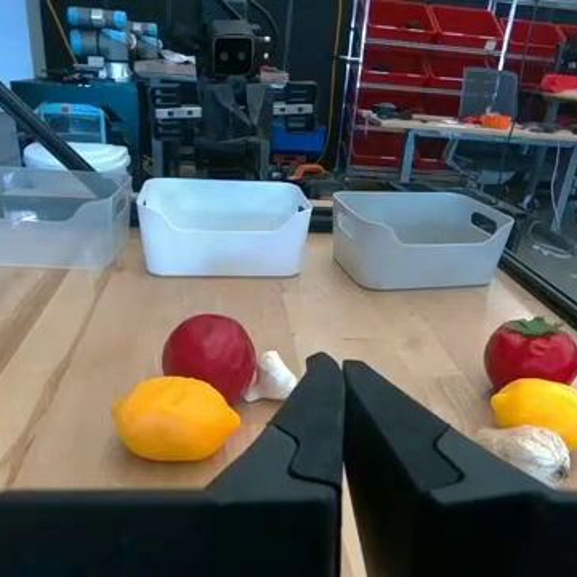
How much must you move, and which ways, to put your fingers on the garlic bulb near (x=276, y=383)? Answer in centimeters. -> 2.5 centimetres left; 14.3 centimetres down; 23.8 centimetres forward
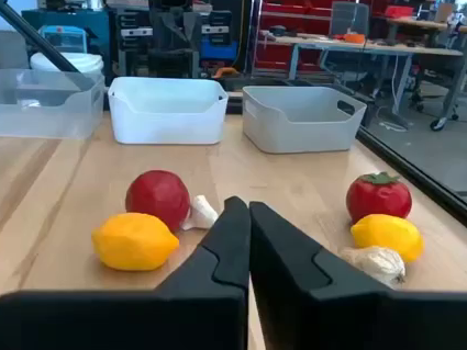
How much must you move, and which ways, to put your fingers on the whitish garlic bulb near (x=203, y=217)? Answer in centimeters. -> 2.5 centimetres left; 14.3 centimetres down; 23.8 centimetres forward
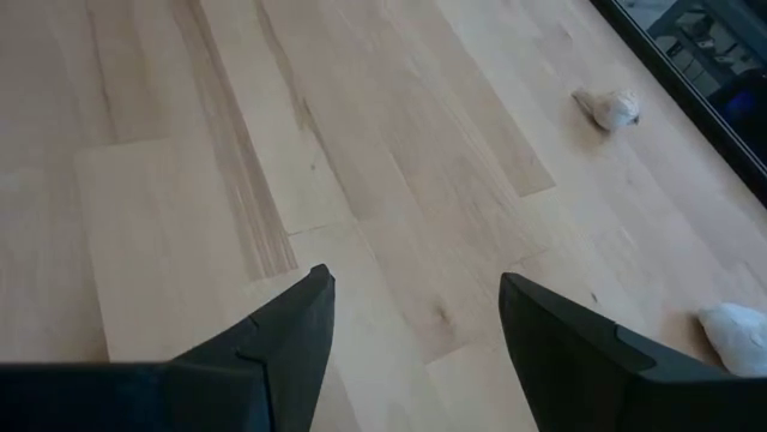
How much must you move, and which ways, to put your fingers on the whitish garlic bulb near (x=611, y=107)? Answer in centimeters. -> 21.2 centimetres right; 2.3 centimetres up; 30.0 centimetres forward
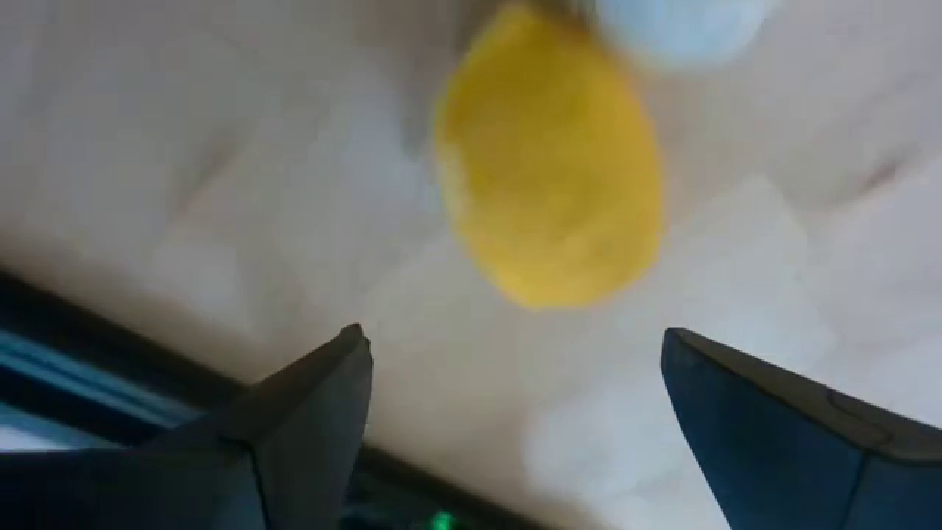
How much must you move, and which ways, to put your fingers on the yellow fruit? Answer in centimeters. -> 0.3 centimetres right; 4.3 centimetres up; 0.7 centimetres back
